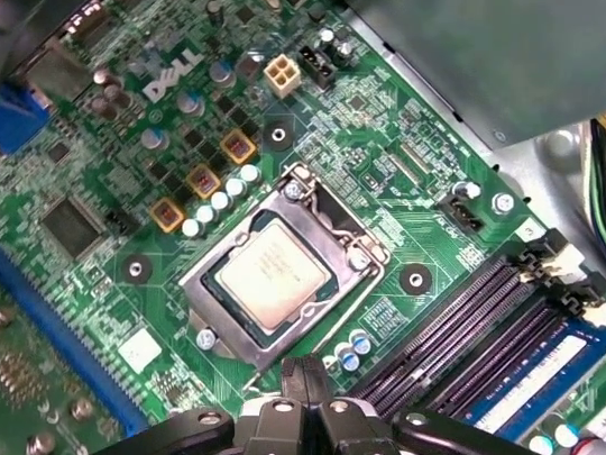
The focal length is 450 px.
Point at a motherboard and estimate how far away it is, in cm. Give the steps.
Pixel: (216, 193)
Edge pixels: (105, 403), (428, 105)
Apparent span = sqrt((428 - 105)**2 + (403 - 105)**2) = 439 px
Physical span ~ 16.1 cm
Distance from the camera = focal length * physical span / apparent span = 450 * 16.1 / 439 = 16.5 cm
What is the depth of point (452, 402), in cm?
15.5
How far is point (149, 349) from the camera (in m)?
0.167
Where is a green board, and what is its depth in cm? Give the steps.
Pixel: (370, 138)
Edge pixels: (89, 347), (380, 56)
Apparent span = sqrt((380 - 89)**2 + (347 - 56)**2) = 412 px
Physical span ~ 15.7 cm
Distance from the camera = focal length * physical span / apparent span = 450 * 15.7 / 412 = 17.1 cm
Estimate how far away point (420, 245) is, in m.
0.166
